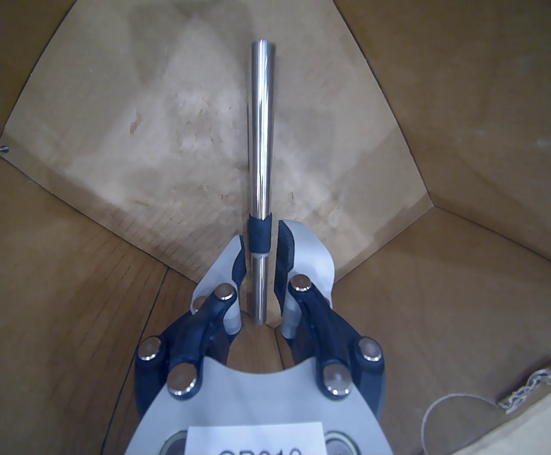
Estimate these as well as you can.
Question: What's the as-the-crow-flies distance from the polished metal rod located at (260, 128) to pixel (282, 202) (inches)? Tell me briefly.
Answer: approx 2.7 in

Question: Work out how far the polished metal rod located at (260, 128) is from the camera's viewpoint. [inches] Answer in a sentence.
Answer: I'd estimate 5.2 in.

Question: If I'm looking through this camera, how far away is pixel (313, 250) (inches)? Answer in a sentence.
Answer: I'd estimate 4.1 in.

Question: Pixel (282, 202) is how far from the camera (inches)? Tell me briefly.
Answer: Depth: 7.2 in.

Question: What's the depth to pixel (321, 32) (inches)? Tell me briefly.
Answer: 4.9 in or so.

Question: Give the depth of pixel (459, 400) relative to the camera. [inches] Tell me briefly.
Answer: Approximately 4.8 in.

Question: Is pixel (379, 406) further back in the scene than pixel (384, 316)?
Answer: No

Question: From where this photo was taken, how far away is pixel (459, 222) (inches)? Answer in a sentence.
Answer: Its depth is about 7.3 in.

